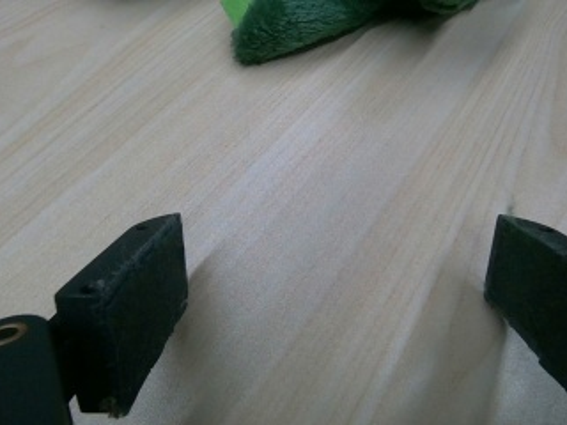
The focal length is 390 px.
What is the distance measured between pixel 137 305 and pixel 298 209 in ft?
0.193

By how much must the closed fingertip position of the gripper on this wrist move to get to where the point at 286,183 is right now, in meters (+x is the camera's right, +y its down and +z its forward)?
(-0.015, -0.017, 0.007)

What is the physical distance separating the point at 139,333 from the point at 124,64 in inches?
4.57

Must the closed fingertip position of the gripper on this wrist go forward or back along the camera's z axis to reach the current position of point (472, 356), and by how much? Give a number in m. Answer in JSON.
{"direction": "back", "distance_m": 0.019}

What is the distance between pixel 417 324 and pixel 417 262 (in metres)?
0.017

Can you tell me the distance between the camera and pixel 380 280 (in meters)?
0.104

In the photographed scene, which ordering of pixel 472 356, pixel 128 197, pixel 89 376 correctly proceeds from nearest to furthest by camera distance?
pixel 89 376, pixel 472 356, pixel 128 197

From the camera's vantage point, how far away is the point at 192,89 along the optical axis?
0.140 m

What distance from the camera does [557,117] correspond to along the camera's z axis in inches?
5.03

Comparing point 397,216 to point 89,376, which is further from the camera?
point 397,216

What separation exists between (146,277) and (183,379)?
3.8 centimetres

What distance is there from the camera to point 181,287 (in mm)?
88

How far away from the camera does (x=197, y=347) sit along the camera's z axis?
0.323 feet

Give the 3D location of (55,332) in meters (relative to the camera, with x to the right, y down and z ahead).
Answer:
(-0.034, 0.018, 0.059)

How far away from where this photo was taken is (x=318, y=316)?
101mm

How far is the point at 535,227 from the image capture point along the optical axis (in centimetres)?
7.7

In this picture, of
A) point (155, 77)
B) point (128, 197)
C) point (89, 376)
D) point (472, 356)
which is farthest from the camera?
point (155, 77)

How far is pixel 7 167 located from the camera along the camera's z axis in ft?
0.417

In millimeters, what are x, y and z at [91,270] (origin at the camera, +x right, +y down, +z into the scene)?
(-31, 9, 64)

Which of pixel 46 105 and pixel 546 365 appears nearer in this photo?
pixel 546 365

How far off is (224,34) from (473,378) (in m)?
0.146

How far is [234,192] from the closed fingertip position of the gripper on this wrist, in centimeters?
3.4

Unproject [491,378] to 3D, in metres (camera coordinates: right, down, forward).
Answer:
(0.051, 0.041, 0.091)

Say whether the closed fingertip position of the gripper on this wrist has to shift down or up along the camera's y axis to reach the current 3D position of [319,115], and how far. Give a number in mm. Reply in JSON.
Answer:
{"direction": "up", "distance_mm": 41}

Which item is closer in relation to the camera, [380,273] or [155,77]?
[380,273]

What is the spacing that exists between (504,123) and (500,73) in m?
0.024

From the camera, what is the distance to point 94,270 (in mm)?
64
